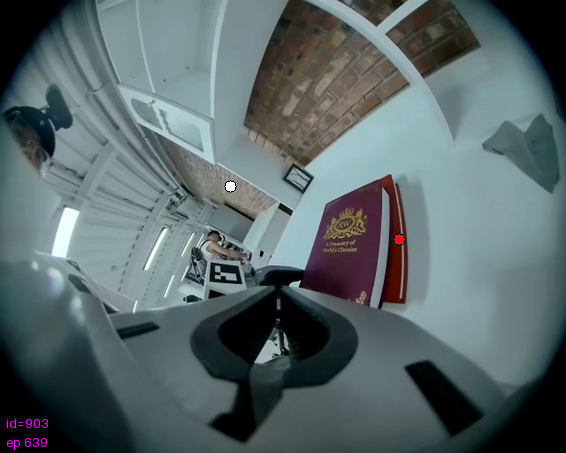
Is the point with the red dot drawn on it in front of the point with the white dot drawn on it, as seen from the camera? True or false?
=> true
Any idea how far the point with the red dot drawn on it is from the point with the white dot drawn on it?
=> roughly 73.0 inches
